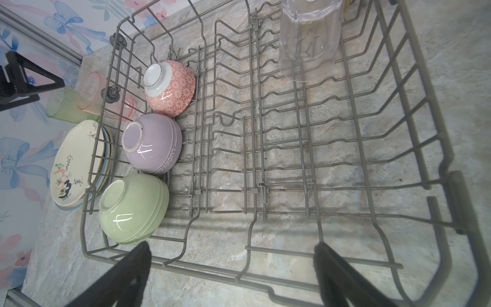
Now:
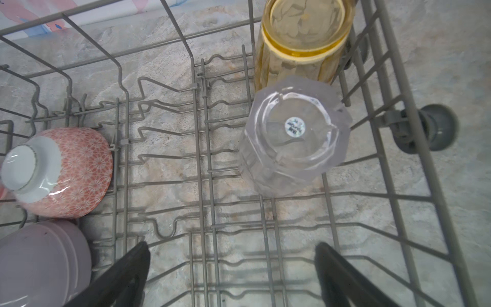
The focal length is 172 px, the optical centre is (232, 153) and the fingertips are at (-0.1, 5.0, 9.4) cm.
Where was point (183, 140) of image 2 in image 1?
[240, 63]
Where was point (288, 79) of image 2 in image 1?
out of view
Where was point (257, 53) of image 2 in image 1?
out of view
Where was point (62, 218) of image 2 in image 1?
[167, 113]
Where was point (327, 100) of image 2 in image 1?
out of view
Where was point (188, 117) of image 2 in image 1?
[245, 49]
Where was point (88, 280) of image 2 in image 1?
[180, 149]
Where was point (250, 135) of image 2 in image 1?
[284, 6]
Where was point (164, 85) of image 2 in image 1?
[230, 27]
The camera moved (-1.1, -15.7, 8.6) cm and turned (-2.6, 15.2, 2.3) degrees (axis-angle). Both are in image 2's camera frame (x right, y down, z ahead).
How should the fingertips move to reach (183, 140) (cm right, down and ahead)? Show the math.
Same point in image 1: (240, 63)
Lens distortion: small, but non-square pixels can throw off triangulation
Depth ≈ 22.7 cm
Right of the camera = (x - centre x) * depth / focal length = (183 - 232) * 22.7 / 172 = -6.5 cm
Down from the camera = (y - centre y) * depth / focal length = (140 - 153) * 22.7 / 172 = -1.7 cm
From the fingertips = (right, down, depth) - fingertips = (-6.5, -1.7, 22.7) - (-0.1, 5.0, 9.4) = (-6.4, -6.7, 13.3) cm
Is that point where the fingertips would close? no
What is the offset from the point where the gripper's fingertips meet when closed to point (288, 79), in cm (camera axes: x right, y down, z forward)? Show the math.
Same point in image 1: out of view, so can't triangulate
Depth ≈ 11.6 cm
Right of the camera ≈ 3.8 cm
Down from the camera ≈ -4.7 cm
From the fingertips = (right, down, depth) - fingertips = (3.8, -4.7, 11.6) - (-0.1, 5.0, 9.4) = (3.9, -9.7, 2.2) cm
Is that point where the fingertips would close? no
